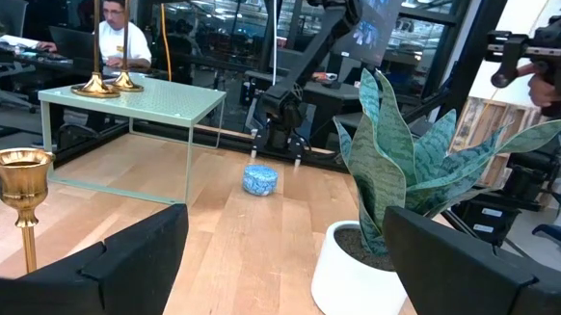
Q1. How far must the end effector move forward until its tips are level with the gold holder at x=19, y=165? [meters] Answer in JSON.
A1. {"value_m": 0.077}

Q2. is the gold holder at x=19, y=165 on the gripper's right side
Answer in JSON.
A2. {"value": false}

